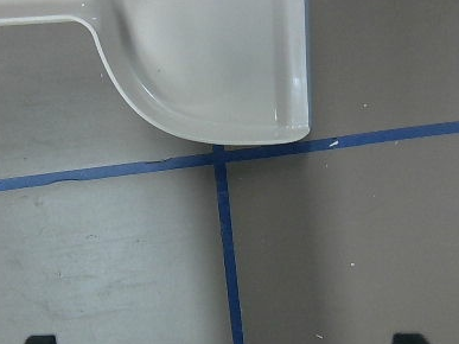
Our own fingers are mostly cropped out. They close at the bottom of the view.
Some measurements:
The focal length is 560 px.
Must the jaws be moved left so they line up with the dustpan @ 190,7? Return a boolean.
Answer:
true
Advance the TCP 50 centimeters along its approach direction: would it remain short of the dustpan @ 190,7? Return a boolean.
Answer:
false
